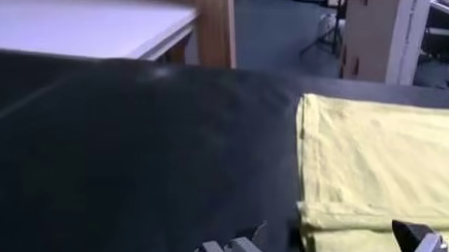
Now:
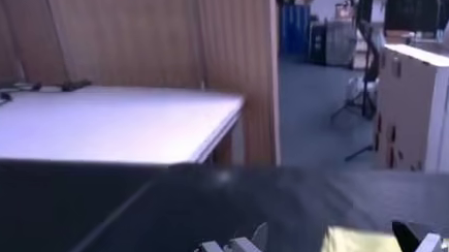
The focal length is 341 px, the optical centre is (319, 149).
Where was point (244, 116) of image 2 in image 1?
[198, 30]
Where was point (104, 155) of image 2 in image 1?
[34, 46]
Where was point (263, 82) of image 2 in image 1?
out of view
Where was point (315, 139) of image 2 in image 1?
[282, 74]
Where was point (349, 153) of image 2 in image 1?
hidden
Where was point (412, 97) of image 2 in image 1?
[374, 26]
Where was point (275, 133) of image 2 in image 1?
[229, 50]
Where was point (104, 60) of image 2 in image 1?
out of view
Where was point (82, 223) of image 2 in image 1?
[0, 95]
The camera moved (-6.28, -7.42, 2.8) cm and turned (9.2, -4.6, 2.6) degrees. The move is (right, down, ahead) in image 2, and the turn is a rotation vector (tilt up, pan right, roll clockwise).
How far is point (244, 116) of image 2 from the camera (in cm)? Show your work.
In image 1: (198, 30)
Lens distortion: small
Without the rotation = (198, 30) rotated by (-9.2, 4.6, -2.6) degrees = (228, 95)
Disparity in y = 95 - 116 = -21 px
Pixels from centre = 95 - 149 = -54 px
Depth = (focal length × move down - pixels from centre × move ahead) / disparity = (341 × (-7.42) - (-54) × 2.8) / (-21) = (-2530.22 - (-151.2)) / (-21) = -2379.02 / (-21) = 113.3 cm
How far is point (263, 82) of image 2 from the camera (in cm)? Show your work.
In image 1: out of view, so can't triangulate
Estimated depth ≈ 107.9 cm
